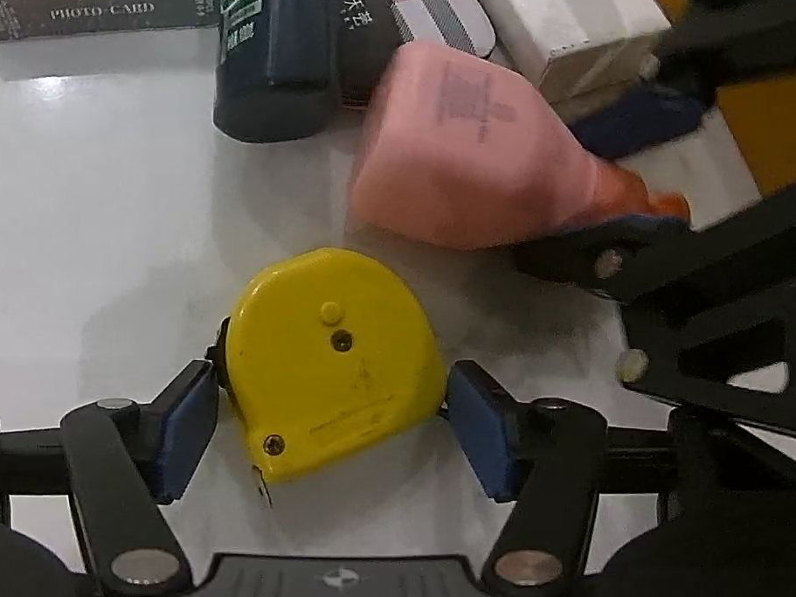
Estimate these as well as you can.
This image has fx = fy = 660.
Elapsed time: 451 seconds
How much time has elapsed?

The elapsed time is 451 seconds.

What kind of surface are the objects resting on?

They are resting on a smooth, shiny white surface.

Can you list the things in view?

Tape measure, pink bottle, dark container, photo card box, white box, black gripper parts

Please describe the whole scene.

A black gripper with blue pads is positioned around a yellow tape measure on a white surface. Behind it are a pink bottle lying on its side, a dark container, a white box and other items. Another black gripper-like mechanism reaches in from the right, next to the bottle.

Let me know the depth of the yellow tape measure at (331, 358). Report lengths in cm.

about 14.1 centimeters

how wide is the yellow tape measure at (331, 358), more than 2 centimeters? Write 1 for yes and 0 for no.

1

